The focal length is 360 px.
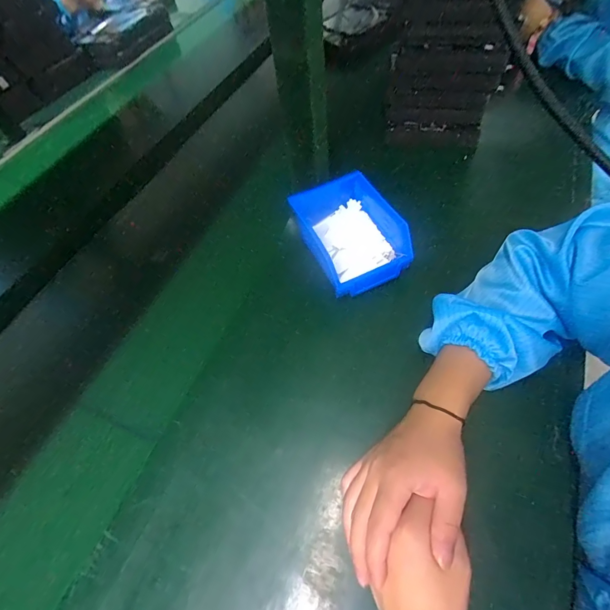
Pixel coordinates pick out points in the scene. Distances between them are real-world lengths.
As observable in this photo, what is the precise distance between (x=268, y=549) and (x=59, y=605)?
7.51 inches

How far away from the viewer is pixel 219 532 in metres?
0.339

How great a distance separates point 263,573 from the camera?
31.9 cm

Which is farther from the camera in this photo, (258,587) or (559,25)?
(559,25)

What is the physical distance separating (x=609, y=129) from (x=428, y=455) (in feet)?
2.556

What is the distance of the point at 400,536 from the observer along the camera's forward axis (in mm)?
275

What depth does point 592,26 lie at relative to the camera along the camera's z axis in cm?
60.7

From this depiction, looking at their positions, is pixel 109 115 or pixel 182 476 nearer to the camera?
pixel 182 476

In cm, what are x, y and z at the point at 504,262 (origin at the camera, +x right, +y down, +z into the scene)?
(21.6, -4.6, 39.4)

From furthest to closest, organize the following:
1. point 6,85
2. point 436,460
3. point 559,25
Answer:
point 6,85, point 559,25, point 436,460

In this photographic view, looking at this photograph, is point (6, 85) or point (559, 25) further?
point (6, 85)

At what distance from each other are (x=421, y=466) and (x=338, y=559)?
0.115 m

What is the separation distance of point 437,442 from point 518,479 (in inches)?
4.21

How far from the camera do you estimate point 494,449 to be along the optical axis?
366 mm

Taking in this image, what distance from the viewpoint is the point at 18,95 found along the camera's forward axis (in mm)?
810

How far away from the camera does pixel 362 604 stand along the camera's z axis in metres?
0.301

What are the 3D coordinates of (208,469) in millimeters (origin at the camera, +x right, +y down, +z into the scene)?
(-98, 167, 368)

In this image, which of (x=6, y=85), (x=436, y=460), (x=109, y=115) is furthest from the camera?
(x=109, y=115)

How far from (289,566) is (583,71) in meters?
0.865

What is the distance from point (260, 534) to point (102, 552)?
14.9 cm

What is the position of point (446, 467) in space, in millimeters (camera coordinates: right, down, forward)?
(116, 132, 297)

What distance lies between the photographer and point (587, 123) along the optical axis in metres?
0.679

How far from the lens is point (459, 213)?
34.61 inches
